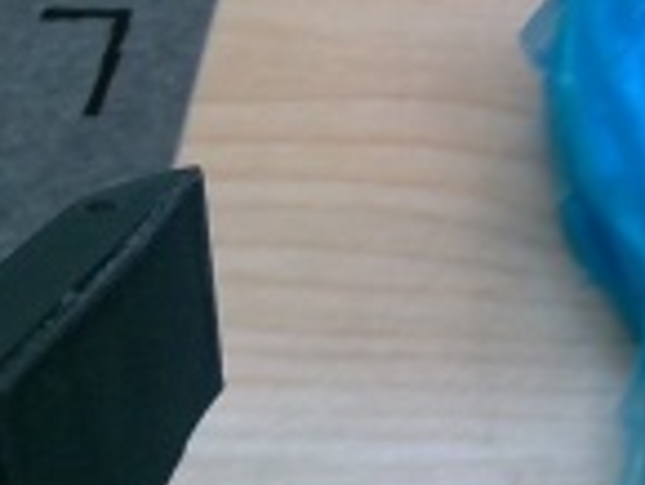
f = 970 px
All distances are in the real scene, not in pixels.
The point at <580, 264> is how far from the point at <349, 95>?
6.8 centimetres.
Are the camera and the point at <607, 473> less than 22 centimetres apart?
Yes.
So how far away from us is the point at <580, 264> in this picture?
19.2 centimetres.
Estimate the distance from the camera to the point at <322, 340>.
19.0 centimetres.
